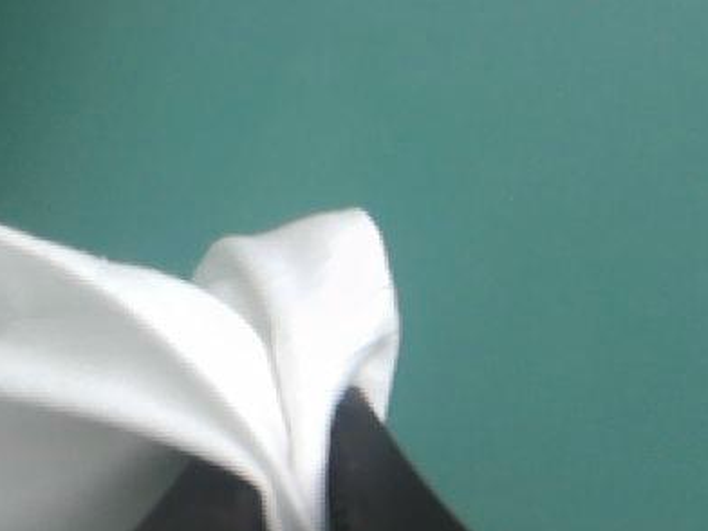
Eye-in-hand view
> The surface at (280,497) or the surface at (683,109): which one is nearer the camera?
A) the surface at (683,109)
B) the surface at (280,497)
B
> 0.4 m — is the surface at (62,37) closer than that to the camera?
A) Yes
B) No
A
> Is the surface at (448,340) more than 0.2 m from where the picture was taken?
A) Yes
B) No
A
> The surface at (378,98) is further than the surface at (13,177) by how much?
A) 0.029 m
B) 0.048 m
B
